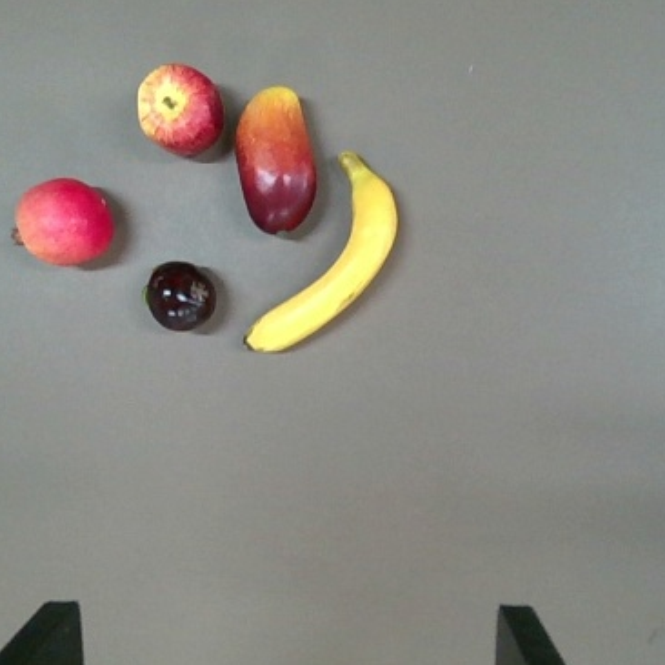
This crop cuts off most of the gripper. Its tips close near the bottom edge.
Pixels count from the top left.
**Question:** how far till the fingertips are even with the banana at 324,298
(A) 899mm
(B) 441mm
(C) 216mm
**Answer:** B

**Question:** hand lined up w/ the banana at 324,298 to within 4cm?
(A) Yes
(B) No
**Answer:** B

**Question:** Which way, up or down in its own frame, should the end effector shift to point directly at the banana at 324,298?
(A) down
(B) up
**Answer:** B

